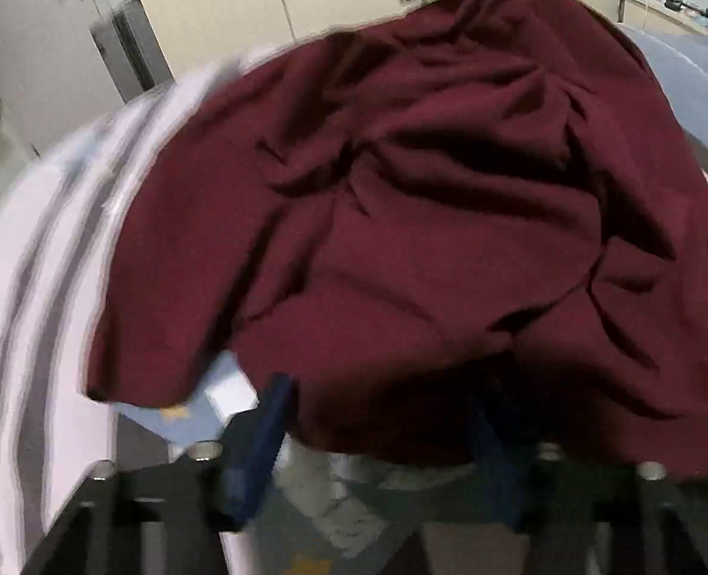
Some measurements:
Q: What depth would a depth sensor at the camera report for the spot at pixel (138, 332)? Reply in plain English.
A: 0.173 metres, roughly.
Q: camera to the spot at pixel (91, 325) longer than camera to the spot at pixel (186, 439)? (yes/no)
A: yes
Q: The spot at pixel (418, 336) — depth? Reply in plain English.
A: Somewhere near 0.130 metres.
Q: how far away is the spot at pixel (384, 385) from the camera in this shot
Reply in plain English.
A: The camera is 0.128 metres from the spot at pixel (384, 385).
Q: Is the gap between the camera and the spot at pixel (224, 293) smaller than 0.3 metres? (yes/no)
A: yes
